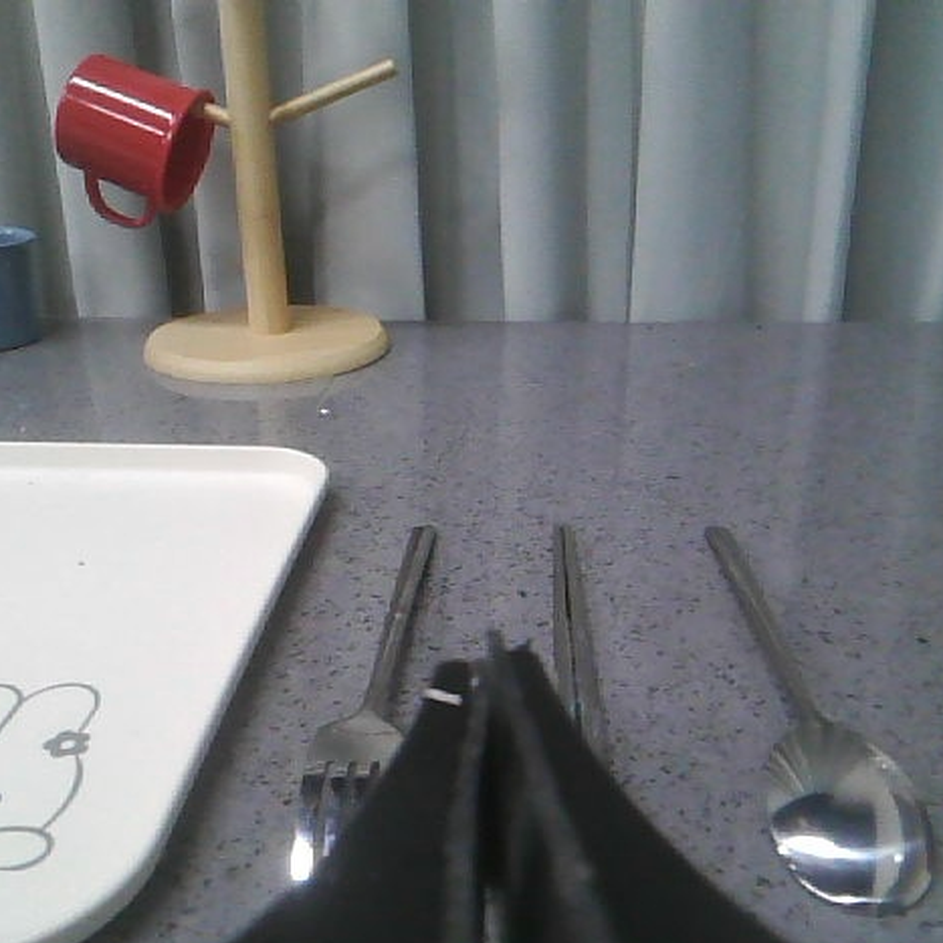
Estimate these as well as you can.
[request] To grab the spoon near column 845, row 808, should the gripper move toward the right or left side of the image?
[reply] right
[request] Which way, right or left, should a helper shove the spoon near column 845, row 808, as seen by the camera, so the gap between it and the gripper shrinks?
[reply] left
